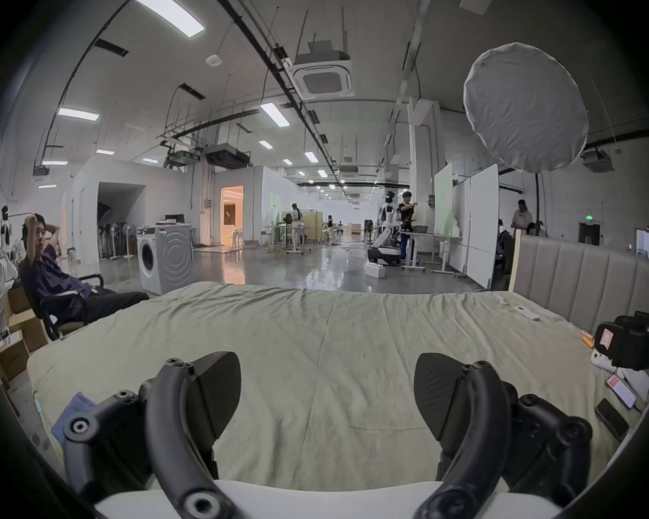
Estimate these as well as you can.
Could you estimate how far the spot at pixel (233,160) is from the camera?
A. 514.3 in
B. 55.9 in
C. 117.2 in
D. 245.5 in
D.

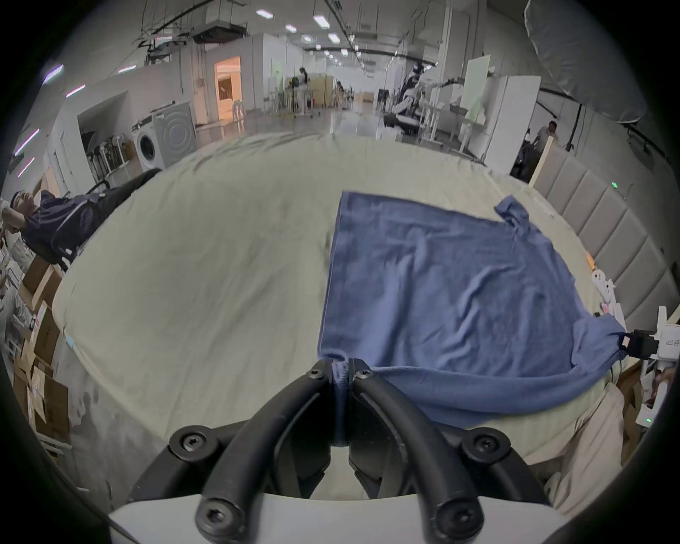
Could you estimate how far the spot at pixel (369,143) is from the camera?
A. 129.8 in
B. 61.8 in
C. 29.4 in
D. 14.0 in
C.

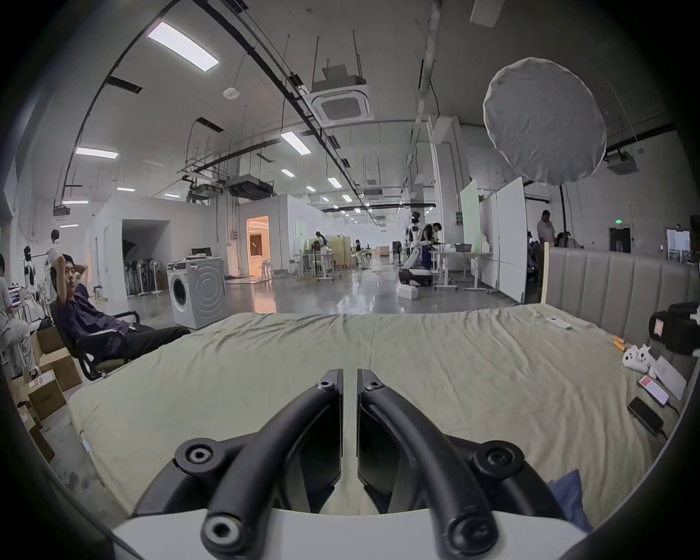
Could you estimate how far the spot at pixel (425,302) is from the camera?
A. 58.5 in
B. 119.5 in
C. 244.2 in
B.

